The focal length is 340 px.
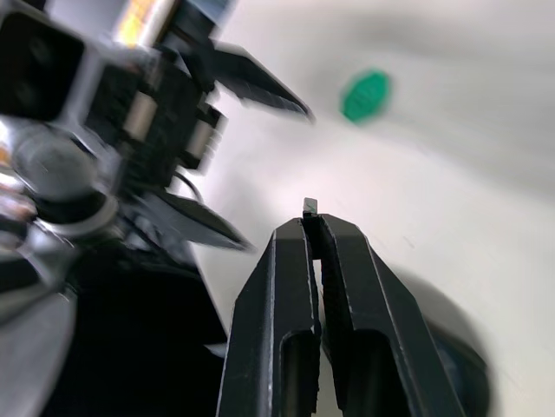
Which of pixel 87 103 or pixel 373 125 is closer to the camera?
pixel 87 103

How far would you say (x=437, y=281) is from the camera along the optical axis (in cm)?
19.8

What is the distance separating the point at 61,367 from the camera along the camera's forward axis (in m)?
0.36

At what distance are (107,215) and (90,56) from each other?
0.22 metres

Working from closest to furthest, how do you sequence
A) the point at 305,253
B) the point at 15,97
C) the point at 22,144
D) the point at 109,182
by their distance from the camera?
the point at 305,253
the point at 15,97
the point at 109,182
the point at 22,144

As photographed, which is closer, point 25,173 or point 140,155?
point 140,155

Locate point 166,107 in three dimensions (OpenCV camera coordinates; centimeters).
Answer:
(-5.5, -4.9, 16.6)

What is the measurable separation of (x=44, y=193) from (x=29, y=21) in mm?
184

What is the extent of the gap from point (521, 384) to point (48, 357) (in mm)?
414

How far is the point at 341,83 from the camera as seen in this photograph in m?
0.31

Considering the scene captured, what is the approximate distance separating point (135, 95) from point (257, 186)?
0.21m

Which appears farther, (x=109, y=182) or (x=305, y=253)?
(x=109, y=182)

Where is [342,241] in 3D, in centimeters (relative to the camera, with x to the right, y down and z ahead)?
(1.4, 0.8, 7.5)

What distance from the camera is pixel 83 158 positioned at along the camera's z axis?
10.91 inches

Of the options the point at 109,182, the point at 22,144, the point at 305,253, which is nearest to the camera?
the point at 305,253

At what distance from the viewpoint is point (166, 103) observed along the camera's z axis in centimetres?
16.6

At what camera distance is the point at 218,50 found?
16.7cm

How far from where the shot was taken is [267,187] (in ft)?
1.15

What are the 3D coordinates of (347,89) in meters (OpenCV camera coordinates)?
(0.062, -0.105, 0.302)

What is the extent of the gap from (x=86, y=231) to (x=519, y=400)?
0.35 meters

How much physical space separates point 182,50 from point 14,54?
72 mm

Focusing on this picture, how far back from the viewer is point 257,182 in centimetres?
36.6

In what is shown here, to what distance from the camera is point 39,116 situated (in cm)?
14.3
